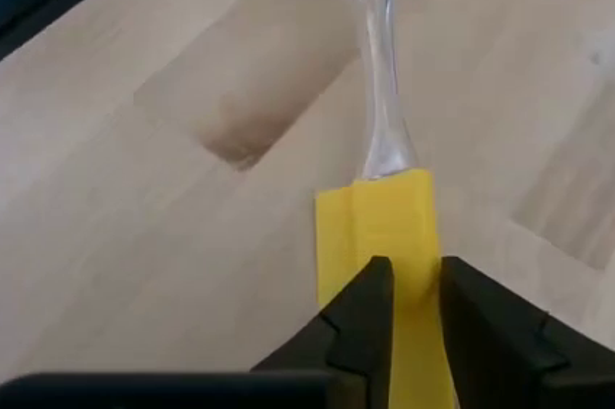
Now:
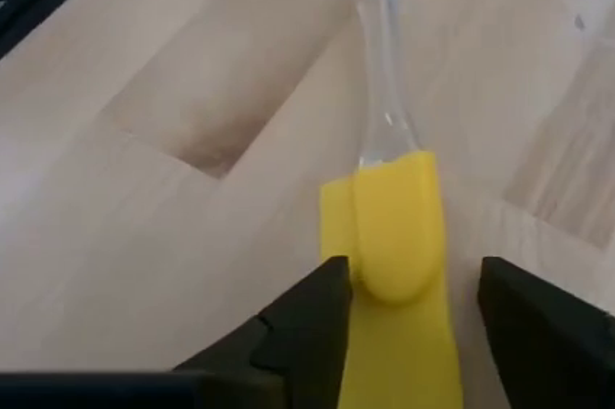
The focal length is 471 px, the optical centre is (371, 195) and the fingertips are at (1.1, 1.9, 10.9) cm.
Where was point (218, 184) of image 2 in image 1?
[241, 179]
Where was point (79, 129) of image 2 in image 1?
[106, 108]
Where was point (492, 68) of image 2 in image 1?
[509, 93]
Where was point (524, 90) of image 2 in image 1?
[538, 117]
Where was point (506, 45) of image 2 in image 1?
[525, 73]
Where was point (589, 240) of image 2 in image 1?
[589, 262]
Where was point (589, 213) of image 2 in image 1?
[591, 238]
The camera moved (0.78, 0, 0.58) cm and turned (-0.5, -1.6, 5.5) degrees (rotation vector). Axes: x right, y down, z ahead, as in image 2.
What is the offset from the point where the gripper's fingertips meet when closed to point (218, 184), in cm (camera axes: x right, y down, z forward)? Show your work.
Same point in image 1: (241, 179)
Lens distortion: small
With the camera's turn undone = (241, 179) rotated by (0.5, 1.6, -5.5) degrees = (254, 187)
Parallax in x = 254 - 218 = 36 px
Pixels from centre = 254 - 371 = -117 px
Depth = (focal length · move right - pixels from centre · move ahead) / parallax = (471 · 0.78 - (-117) · 0.58) / 36 = (367.38 - (-67.86)) / 36 = 435.24 / 36 = 12.1 cm
Right of the camera = (x - centre x) · depth / focal length = (218 - 371) · 12.1 / 471 = -3.9 cm
Down from the camera = (y - centre y) · depth / focal length = (184 - 195) · 12.1 / 471 = -0.3 cm
From the fingertips = (right, down, depth) - fingertips = (-3.9, -0.3, 12.1) - (1.1, 1.9, 10.9) = (-5.0, -2.2, 1.2) cm
Between the fingers? no
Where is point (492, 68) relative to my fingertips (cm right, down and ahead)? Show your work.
Same point in image 1: (509, 93)
Lens distortion: small
With the camera's turn undone = (509, 93) rotated by (0.5, 1.6, -5.5) degrees = (513, 74)
Parallax in x = 513 - 492 = 21 px
Pixels from centre = 513 - 371 = 142 px
Depth = (focal length · move right - pixels from centre · move ahead) / parallax = (471 · 0.78 - 142 · 0.58) / 21 = (367.38 - 82.36) / 21 = 285.02 / 21 = 13.6 cm
Right of the camera = (x - centre x) · depth / focal length = (492 - 371) · 13.6 / 471 = 3.5 cm
Down from the camera = (y - centre y) · depth / focal length = (68 - 195) · 13.6 / 471 = -3.7 cm
From the fingertips = (right, down, depth) - fingertips = (3.5, -3.7, 13.6) - (1.1, 1.9, 10.9) = (2.4, -5.6, 2.7) cm
Between the fingers? no
